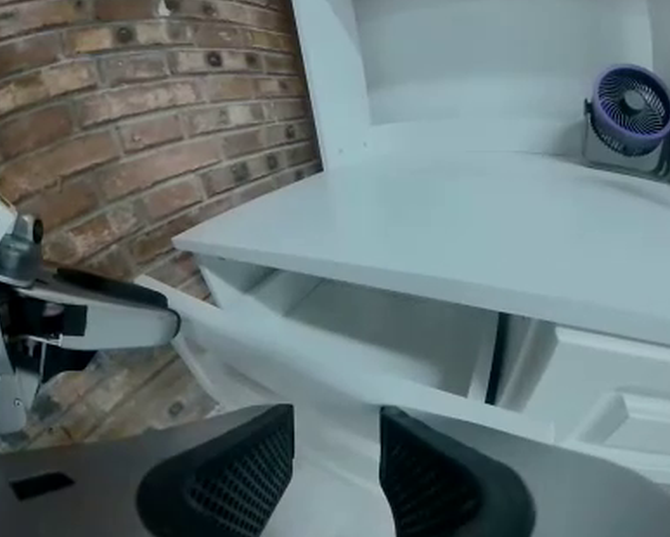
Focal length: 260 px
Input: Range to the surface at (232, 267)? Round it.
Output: 15 inches.
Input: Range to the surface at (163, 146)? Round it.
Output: 15 inches.
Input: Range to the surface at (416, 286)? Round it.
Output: 6 inches.
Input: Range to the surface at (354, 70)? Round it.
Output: 23 inches.
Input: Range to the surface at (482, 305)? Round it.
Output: 5 inches.
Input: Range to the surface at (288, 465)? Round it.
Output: 3 inches.
